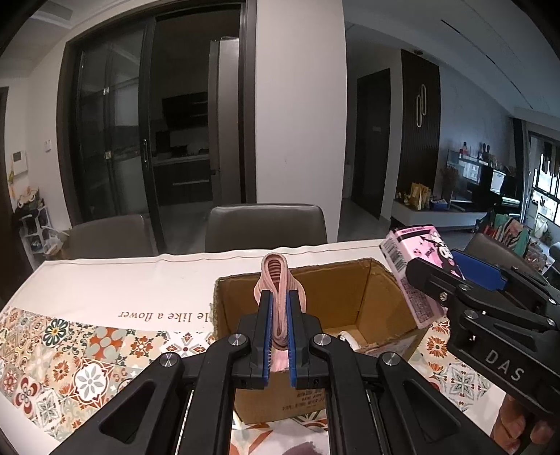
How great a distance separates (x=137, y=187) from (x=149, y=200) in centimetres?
14.9

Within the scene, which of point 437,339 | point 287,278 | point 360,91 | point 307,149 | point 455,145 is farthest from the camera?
point 360,91

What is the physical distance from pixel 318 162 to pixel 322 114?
0.32 meters

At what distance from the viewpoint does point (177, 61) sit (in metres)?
2.40

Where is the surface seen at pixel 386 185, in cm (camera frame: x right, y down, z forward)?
(136.4, -55.7, 260.6)

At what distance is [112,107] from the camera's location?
1.07 metres

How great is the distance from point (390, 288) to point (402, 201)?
2393mm

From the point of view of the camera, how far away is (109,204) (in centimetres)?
135.2

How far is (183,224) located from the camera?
99.46 inches

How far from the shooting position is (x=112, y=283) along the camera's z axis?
46.0 centimetres

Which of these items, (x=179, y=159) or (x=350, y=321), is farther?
(x=179, y=159)

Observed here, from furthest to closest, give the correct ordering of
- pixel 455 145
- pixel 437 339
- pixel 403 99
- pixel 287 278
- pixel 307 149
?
pixel 455 145, pixel 403 99, pixel 307 149, pixel 437 339, pixel 287 278

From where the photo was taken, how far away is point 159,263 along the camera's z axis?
0.56m

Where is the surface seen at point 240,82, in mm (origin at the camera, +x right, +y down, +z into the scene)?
(-238, -897, 1152)

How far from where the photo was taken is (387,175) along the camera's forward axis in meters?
2.55

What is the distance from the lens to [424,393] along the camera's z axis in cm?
4.2

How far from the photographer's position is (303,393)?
0.18 m

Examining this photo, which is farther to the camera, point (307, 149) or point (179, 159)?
point (179, 159)

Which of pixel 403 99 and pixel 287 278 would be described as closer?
pixel 287 278

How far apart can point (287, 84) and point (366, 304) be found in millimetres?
1296

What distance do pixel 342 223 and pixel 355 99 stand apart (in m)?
2.10

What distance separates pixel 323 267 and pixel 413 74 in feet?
9.25

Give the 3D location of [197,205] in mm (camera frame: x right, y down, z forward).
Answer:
(-1221, -340, 3146)
